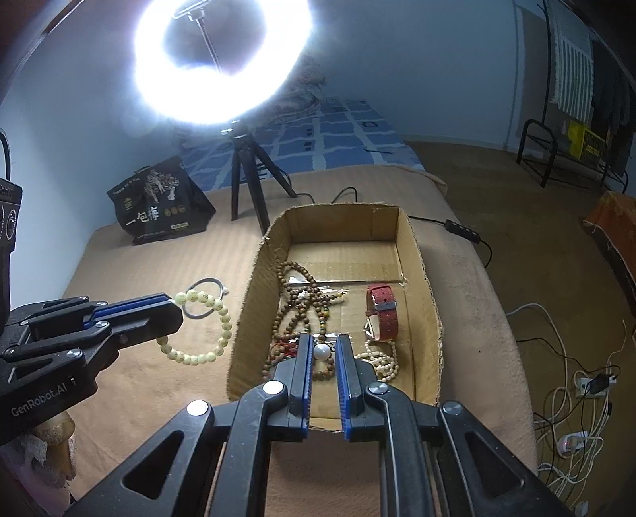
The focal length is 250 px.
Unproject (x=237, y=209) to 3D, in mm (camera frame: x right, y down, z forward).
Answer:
(-160, -128, 439)

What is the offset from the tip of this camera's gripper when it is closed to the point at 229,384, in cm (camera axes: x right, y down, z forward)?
(-7.6, 5.3, 5.0)

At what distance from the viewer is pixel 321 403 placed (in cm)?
21.2

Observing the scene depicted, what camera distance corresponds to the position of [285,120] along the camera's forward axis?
3.037ft

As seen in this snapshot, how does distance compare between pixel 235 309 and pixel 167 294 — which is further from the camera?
pixel 167 294

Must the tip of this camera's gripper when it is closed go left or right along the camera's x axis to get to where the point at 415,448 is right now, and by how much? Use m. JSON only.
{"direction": "right", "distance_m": 0.024}

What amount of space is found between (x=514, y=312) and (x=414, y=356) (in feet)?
1.96

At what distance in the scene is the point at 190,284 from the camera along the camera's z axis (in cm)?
34.9

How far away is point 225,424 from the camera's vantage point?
0.06 metres

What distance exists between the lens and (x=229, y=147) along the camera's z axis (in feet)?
2.66

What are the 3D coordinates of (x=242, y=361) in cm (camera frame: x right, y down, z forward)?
(-7.1, 7.8, 20.6)

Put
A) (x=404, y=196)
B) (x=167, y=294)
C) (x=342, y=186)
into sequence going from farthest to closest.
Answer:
(x=342, y=186), (x=404, y=196), (x=167, y=294)

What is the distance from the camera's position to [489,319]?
0.25 m

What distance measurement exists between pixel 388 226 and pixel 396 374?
19.6 cm

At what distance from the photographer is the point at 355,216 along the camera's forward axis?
1.060ft

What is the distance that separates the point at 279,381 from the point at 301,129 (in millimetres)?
961

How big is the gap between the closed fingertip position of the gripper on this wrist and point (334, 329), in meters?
0.14

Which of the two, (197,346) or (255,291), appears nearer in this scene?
(255,291)

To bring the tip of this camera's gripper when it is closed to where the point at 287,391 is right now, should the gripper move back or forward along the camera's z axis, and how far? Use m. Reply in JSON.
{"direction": "back", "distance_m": 0.050}

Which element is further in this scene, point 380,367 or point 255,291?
point 255,291

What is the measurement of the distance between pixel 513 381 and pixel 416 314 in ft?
0.49

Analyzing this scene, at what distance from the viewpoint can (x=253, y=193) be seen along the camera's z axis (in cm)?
35.6

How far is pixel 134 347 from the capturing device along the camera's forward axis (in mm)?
281

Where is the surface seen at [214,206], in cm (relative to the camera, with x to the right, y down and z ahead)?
(-23.6, -15.5, 49.2)

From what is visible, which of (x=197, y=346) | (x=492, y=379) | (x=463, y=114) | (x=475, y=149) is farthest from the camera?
(x=475, y=149)

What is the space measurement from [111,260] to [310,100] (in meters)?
0.96

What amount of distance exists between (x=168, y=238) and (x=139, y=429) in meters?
0.38
